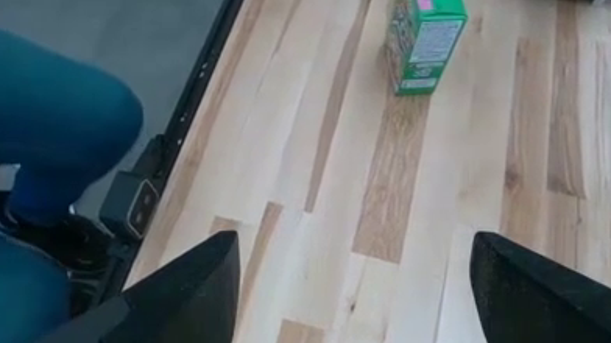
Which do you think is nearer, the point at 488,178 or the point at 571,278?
the point at 571,278

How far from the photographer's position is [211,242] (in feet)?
0.33

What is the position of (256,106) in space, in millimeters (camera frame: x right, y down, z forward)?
(-51, -68, 532)

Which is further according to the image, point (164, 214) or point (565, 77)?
point (565, 77)

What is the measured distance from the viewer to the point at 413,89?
53.5 centimetres

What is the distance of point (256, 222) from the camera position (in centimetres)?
47.7

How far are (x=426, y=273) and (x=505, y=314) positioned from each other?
38.9 centimetres

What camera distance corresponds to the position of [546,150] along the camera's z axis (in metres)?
0.53

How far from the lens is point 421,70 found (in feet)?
1.66

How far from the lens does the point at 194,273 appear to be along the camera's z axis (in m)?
0.08

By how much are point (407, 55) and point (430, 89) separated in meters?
0.07

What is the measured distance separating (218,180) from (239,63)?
0.14 m

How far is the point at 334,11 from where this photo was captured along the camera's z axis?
0.59 m

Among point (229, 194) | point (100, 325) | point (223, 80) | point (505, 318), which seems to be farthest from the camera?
point (223, 80)

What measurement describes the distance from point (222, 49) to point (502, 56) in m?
0.32

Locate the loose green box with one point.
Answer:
(429, 27)

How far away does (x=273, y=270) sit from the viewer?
0.46 m

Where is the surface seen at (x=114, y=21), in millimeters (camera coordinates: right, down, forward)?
(-606, -477, 1604)
